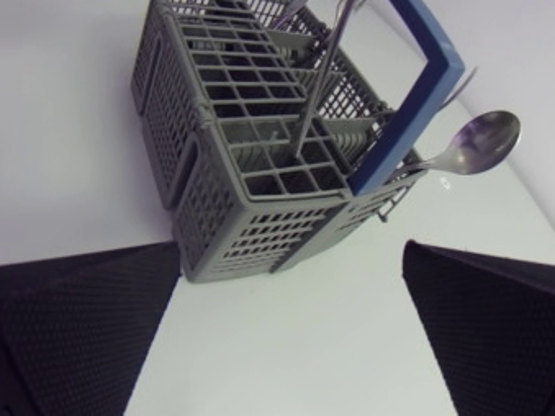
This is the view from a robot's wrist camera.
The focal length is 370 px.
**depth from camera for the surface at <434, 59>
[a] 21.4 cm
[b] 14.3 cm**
b

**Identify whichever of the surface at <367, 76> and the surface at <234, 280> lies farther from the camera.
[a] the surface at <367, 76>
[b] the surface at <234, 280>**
a

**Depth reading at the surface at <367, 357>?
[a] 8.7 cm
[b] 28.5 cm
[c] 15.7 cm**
b

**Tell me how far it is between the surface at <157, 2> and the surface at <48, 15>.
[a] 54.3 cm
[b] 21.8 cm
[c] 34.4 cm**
b

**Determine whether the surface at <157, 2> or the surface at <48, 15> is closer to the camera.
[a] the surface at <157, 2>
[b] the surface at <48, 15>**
a

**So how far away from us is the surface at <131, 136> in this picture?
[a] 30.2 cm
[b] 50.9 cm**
a

